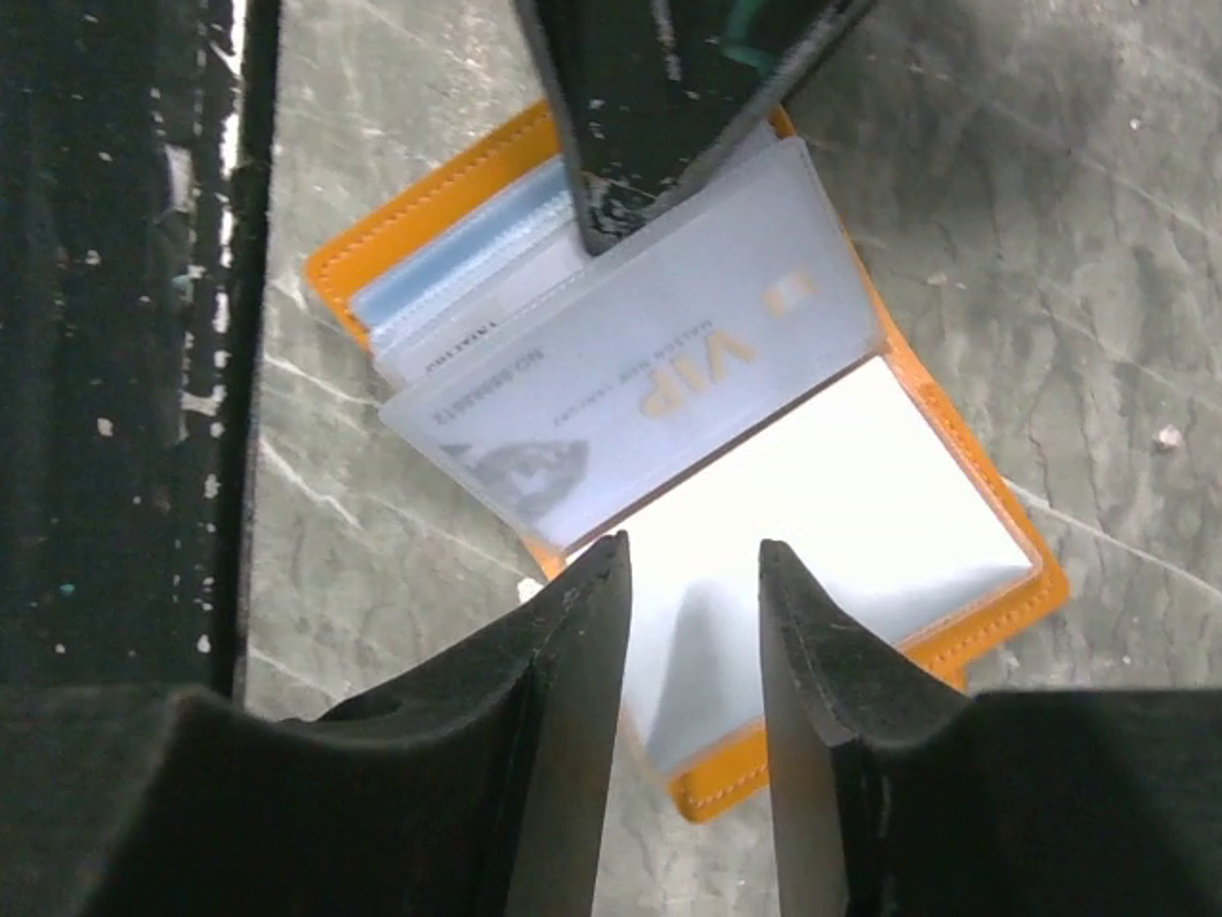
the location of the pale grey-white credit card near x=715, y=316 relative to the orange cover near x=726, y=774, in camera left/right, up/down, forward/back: 0 in to the left, 4 in up and 1 in back
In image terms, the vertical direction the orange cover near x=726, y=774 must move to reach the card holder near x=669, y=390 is up.
